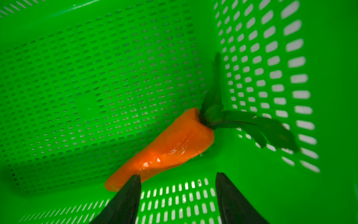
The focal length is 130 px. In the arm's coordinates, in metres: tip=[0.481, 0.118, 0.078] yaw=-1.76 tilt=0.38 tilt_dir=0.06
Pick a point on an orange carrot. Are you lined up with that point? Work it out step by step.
Orange carrot: pixel (166, 147)
Going straight down, the gripper lands at: (177, 163)
Offset right in the image ≈ -0.011 m
Offset up in the image ≈ 0.013 m
Image right, in the arm's axes = (cos(yaw), sin(yaw)) = (cos(-1.76), sin(-1.76)) = (-0.188, -0.982)
Image up, in the arm's axes = (-sin(yaw), cos(yaw)) = (0.982, -0.188)
Move = offset right * image right + offset up * image up = -0.011 * (-0.188, -0.982) + 0.013 * (0.982, -0.188) = (0.015, 0.008) m
Target = tip + move = (0.481, 0.118) + (0.015, 0.008) = (0.496, 0.126) m
Distance to move = sqrt(0.015^2 + 0.008^2) = 0.017 m
Lined up (within 0.02 m)? 0.017 < 0.02, so yes
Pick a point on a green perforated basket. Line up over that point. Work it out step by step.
Green perforated basket: pixel (97, 77)
Going straight down, the gripper lands at: (177, 163)
Offset right in the image ≈ -0.097 m
Offset up in the image ≈ 0.078 m
Image right, in the arm's axes = (cos(yaw), sin(yaw)) = (cos(-1.76), sin(-1.76)) = (-0.188, -0.982)
Image up, in the arm's axes = (-sin(yaw), cos(yaw)) = (0.982, -0.188)
Move = offset right * image right + offset up * image up = -0.097 * (-0.188, -0.982) + 0.078 * (0.982, -0.188) = (0.095, 0.081) m
Target = tip + move = (0.481, 0.118) + (0.095, 0.081) = (0.576, 0.199) m
Distance to move = sqrt(0.095^2 + 0.081^2) = 0.125 m
Lined up before the move (within 0.02 m)? 0.125 >= 0.02, so no
